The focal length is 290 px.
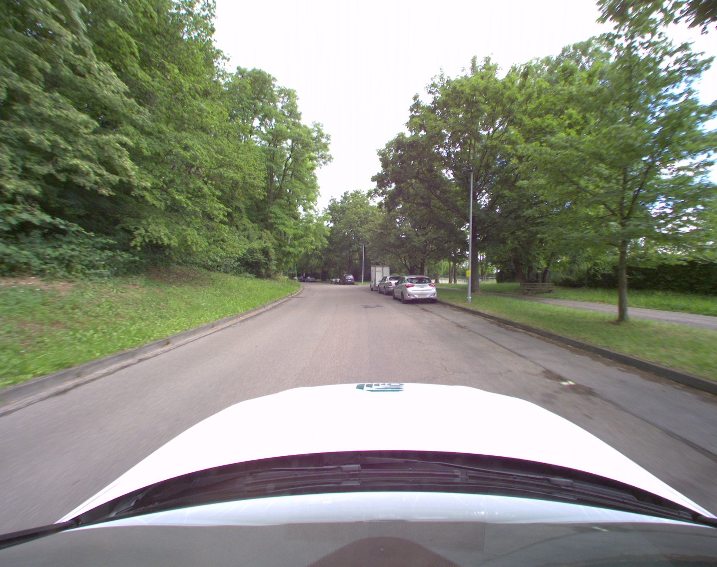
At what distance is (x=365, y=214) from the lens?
49.1 m

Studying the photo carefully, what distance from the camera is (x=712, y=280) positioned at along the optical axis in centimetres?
1223

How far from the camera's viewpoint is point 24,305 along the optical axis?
6.14 m

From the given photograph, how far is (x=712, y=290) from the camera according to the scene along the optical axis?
12.3 m

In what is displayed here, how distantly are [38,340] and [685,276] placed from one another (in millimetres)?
23107

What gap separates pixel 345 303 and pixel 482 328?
9.04 meters

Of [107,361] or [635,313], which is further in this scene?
[635,313]

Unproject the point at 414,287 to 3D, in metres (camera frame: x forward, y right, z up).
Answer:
(14.85, 2.90, -0.18)

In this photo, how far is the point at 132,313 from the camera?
25.3ft

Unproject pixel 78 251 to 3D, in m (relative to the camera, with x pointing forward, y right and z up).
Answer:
(8.43, -7.55, 0.88)

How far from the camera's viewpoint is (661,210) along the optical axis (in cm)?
568

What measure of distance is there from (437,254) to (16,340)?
22.9m

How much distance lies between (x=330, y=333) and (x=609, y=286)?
2108cm

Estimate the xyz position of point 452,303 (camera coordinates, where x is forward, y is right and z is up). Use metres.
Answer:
(13.50, 4.41, -0.88)

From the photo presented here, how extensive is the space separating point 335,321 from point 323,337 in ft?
7.66

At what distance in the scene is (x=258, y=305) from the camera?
1335 centimetres

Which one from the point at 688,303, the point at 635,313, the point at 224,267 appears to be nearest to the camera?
the point at 635,313

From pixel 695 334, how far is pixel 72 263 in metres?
15.4

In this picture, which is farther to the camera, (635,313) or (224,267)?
(224,267)

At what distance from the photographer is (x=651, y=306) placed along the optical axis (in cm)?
1253

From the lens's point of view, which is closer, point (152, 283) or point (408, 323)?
point (408, 323)

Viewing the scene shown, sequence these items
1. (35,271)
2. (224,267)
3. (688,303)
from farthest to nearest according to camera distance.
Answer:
1. (224,267)
2. (688,303)
3. (35,271)

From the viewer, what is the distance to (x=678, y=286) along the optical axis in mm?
13884
